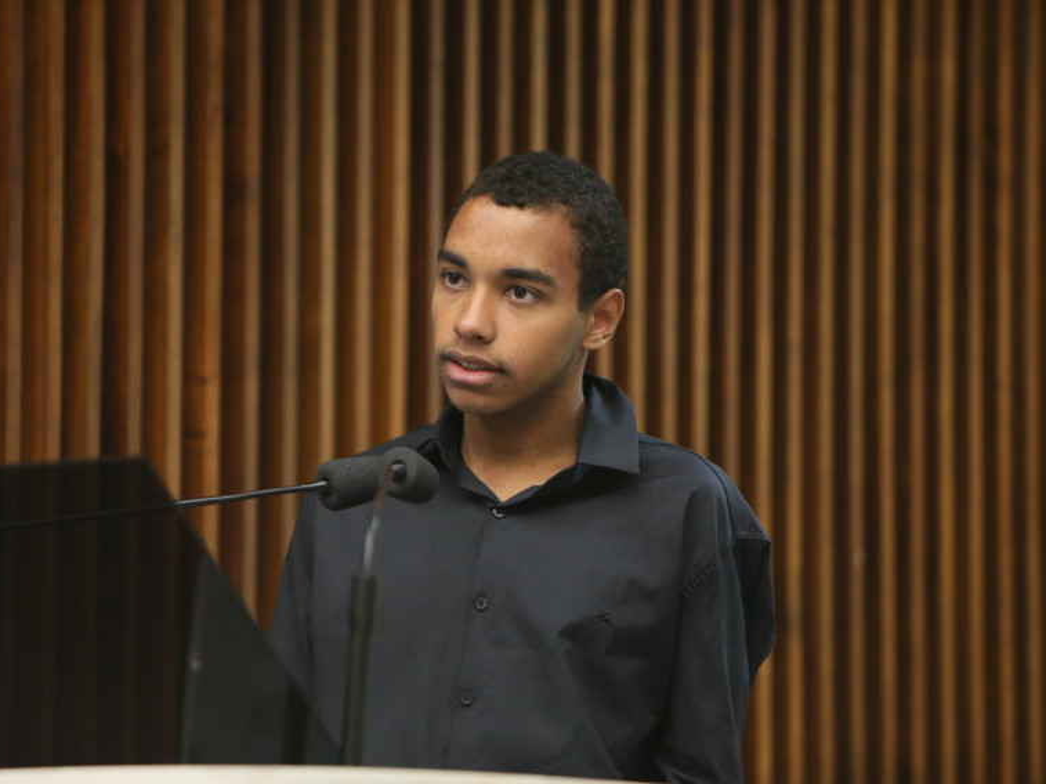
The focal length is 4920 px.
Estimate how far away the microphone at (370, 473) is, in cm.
360.9
